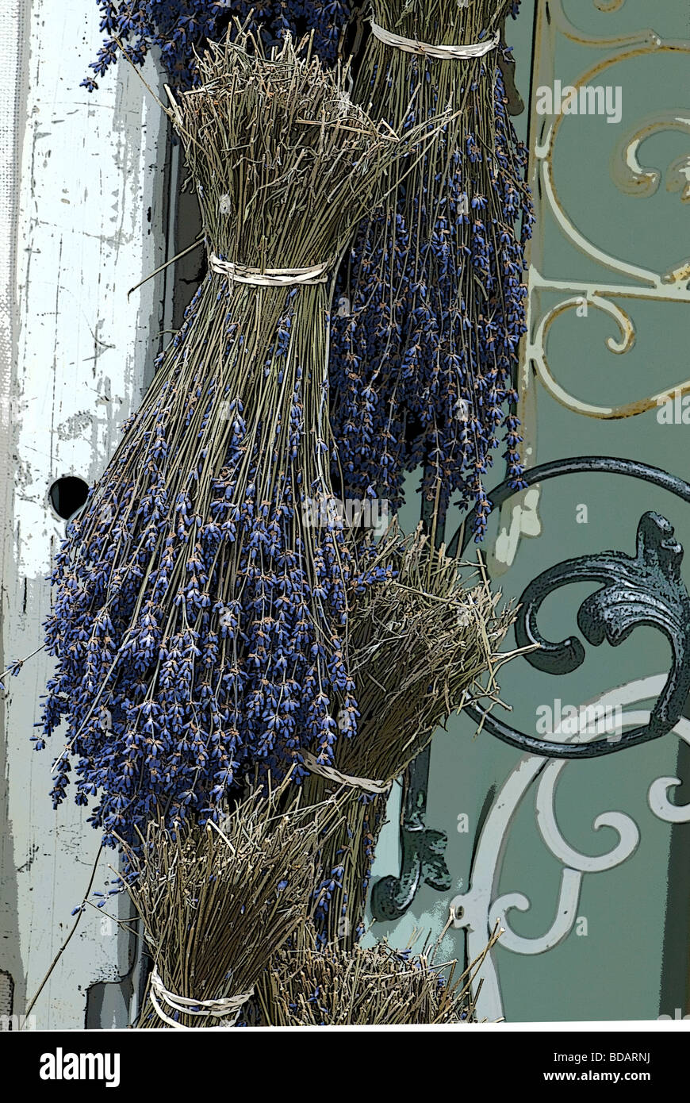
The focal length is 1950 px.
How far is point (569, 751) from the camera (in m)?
1.161
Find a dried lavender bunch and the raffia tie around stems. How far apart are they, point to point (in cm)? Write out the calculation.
Dried lavender bunch: at (224, 477), depth ≈ 90.8 cm
Raffia tie around stems: at (435, 50), depth ≈ 96.2 cm
Gap in the image plane ≈ 23.6 cm
Depth gap = 96.2 - 90.8 = 5.4 cm
Total distance = sqrt(gap in the image plane^2 + depth gap^2) = sqrt(23.6^2 + 5.4^2) = 24.2 cm
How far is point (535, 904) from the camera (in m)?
1.166
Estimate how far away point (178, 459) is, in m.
0.916
